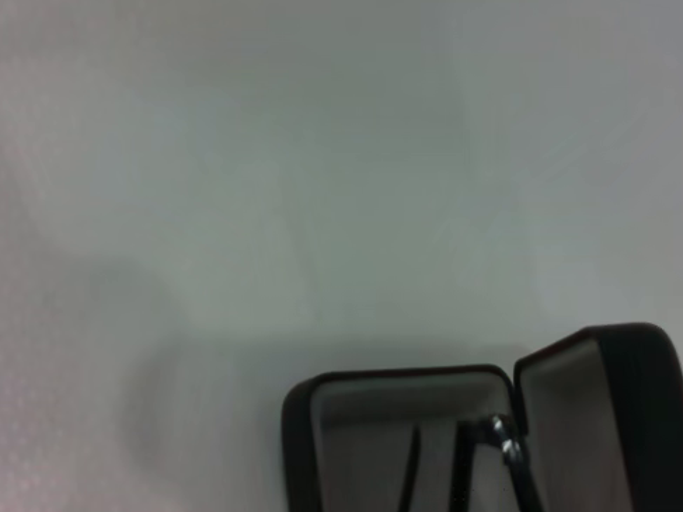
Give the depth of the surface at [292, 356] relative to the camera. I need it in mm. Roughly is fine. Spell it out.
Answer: Two hundred forty-four millimetres.
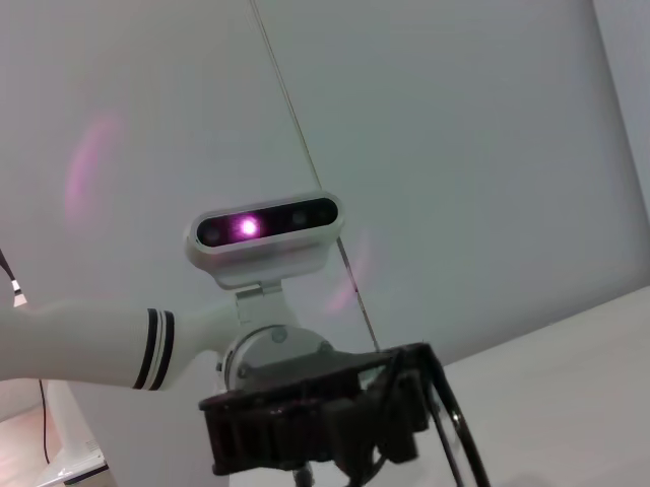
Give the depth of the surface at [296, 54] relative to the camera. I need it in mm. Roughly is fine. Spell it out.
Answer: Six hundred sixty millimetres.
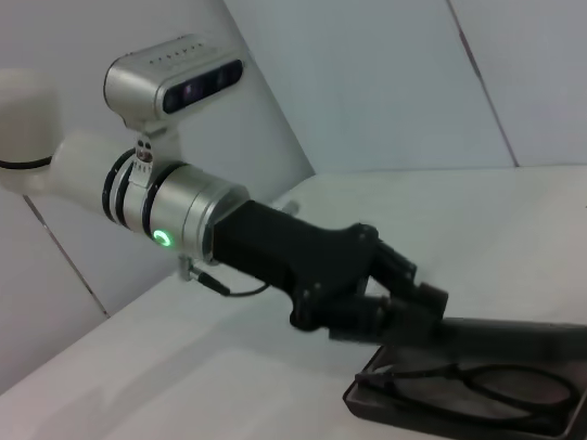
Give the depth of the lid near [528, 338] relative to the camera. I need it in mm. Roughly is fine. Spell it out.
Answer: Three hundred eighty-five millimetres.
